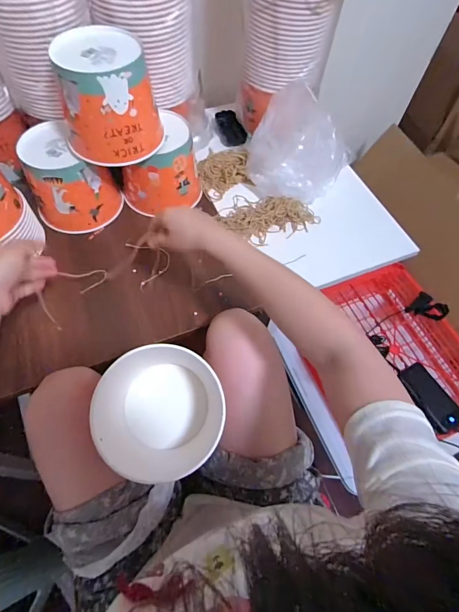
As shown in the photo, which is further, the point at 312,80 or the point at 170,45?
the point at 312,80

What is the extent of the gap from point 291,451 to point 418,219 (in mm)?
984

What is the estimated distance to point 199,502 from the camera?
1.809 feet

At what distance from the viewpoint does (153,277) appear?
24.60 inches

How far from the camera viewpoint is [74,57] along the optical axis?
494 millimetres

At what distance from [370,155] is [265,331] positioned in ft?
3.33

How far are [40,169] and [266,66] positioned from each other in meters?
0.46

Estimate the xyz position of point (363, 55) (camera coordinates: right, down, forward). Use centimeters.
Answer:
(48.2, -90.4, 125.2)

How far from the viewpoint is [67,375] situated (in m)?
0.50

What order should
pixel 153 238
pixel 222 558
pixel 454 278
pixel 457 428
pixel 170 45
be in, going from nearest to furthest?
pixel 222 558 < pixel 153 238 < pixel 170 45 < pixel 457 428 < pixel 454 278

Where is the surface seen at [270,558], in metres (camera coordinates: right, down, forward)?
(0.040, 0.245, 0.338)

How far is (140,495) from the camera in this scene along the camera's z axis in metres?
0.49

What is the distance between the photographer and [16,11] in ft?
1.63

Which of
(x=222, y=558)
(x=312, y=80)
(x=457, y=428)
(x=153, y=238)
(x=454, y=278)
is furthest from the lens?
(x=454, y=278)

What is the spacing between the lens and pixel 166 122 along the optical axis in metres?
0.63

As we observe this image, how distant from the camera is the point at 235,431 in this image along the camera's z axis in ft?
1.69

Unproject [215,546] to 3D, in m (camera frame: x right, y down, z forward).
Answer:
(-0.015, 0.244, 0.352)

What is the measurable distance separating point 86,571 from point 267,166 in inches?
28.62

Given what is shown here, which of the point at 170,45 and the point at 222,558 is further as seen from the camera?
the point at 170,45

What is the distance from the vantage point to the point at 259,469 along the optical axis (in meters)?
0.51

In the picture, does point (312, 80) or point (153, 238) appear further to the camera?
point (312, 80)

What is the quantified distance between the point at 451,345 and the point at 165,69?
952 millimetres

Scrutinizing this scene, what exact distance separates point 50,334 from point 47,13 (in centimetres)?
47.8
